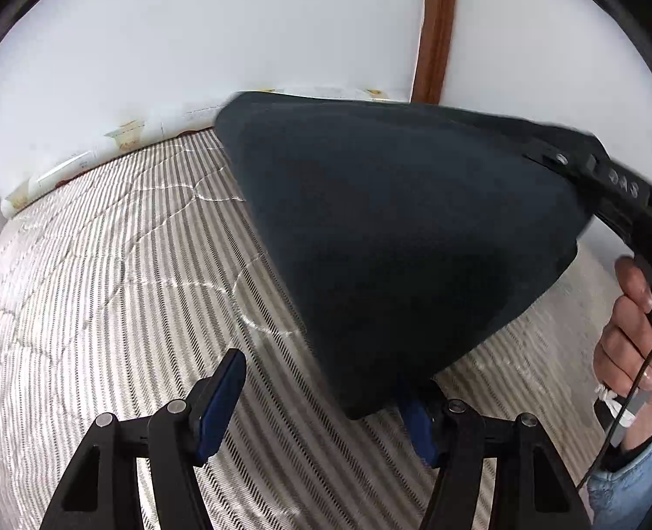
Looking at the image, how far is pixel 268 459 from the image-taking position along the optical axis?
0.098 metres

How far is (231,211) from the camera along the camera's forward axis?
0.238 m

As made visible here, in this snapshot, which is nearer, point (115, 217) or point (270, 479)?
point (270, 479)

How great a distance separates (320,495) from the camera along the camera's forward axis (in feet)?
0.289

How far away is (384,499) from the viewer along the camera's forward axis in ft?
0.284

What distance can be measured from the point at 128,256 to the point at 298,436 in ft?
0.672

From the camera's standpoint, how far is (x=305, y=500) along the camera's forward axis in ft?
0.279

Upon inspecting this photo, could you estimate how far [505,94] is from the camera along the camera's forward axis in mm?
417

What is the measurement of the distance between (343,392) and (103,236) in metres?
0.272

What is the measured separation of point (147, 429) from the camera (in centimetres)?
5.9

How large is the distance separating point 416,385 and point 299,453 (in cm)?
6.4

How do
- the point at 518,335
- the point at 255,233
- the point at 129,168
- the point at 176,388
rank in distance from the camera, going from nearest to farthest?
the point at 176,388, the point at 518,335, the point at 255,233, the point at 129,168

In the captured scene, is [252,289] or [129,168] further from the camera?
[129,168]

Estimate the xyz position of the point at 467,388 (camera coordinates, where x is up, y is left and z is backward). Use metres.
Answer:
(-0.071, -0.085, -0.132)

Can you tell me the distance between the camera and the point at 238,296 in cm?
17.5

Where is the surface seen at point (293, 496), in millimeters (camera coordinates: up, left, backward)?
(-102, 13, -86)

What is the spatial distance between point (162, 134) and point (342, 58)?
14.35 inches

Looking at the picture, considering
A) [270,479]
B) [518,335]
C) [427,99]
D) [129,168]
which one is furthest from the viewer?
[427,99]

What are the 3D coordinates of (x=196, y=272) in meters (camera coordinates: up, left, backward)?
(-0.005, 0.098, -0.189)

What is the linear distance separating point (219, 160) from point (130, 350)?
0.255 m

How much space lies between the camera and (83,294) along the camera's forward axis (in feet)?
0.526

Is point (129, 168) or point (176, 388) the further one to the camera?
point (129, 168)

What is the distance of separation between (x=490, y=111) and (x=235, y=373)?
0.697 m
